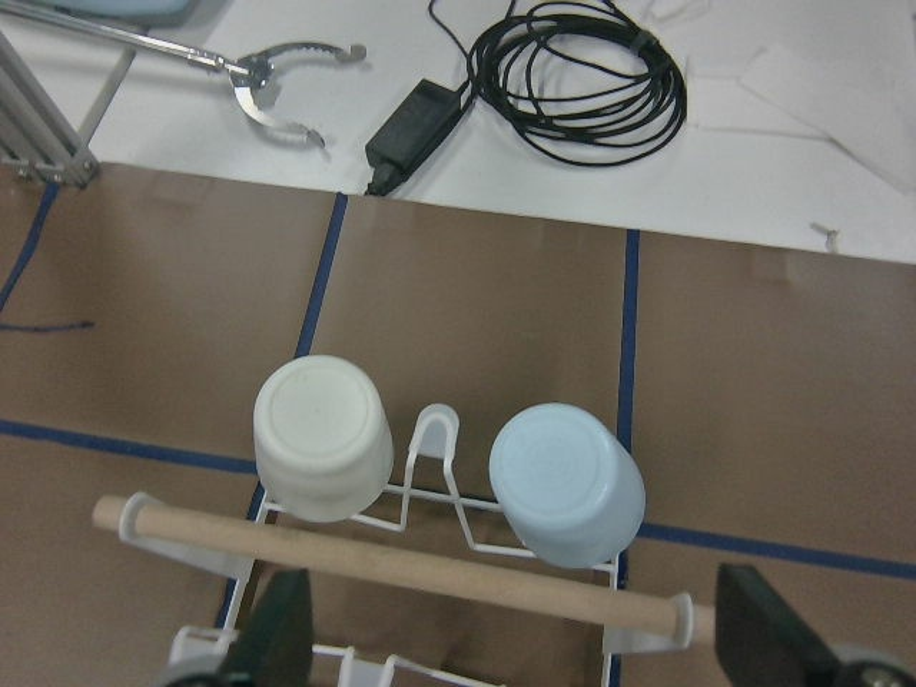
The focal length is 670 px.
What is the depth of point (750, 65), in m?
0.702
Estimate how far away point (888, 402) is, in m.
0.465
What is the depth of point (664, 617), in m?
0.259
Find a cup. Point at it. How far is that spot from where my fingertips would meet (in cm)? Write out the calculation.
Where the fingertips would meet: pixel (509, 583), depth ≈ 16.0 cm
Cup: pixel (567, 485), depth ≈ 29.2 cm
Forward = object depth - fingertip depth = 29.2 - 16.0 = 13.2 cm
Right of the fingertips ≈ 3.5 cm
Down from the fingertips ≈ 0.5 cm
Total distance = sqrt(forward^2 + right^2 + down^2) = sqrt(13.2^2 + 3.5^2 + 0.5^2) = 13.7 cm
